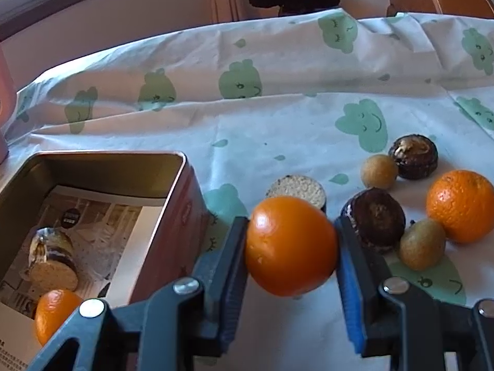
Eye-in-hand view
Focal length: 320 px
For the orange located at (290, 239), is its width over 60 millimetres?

no

